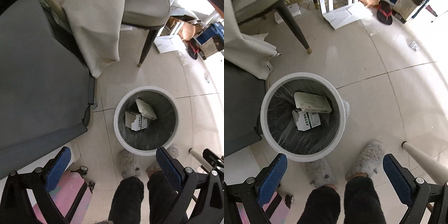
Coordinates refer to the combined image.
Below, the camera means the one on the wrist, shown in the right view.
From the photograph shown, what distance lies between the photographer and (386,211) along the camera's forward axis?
0.606 meters

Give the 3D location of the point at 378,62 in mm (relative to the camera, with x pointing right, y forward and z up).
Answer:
(212, 545, 250)

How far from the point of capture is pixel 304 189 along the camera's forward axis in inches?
23.73

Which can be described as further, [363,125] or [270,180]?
[363,125]

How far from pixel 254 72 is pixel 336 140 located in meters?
0.475

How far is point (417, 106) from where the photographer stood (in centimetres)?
55.3

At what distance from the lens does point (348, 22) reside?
0.515 meters

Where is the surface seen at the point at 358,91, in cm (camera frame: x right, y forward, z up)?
(10.3, 55.9, 9.8)

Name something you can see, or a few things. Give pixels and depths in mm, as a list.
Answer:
- tiled floor [375,105]: 561 mm
- white opened box [308,120]: 435 mm
- flat cream carton [312,103]: 418 mm

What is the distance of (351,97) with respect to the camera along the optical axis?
0.562 metres

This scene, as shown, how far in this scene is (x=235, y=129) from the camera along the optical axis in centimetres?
34.4

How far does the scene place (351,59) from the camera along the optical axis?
54.9cm

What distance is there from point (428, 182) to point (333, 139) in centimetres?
84.8

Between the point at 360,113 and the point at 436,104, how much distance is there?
0.489 metres

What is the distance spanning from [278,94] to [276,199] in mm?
570

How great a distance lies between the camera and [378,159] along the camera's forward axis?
51.1 cm
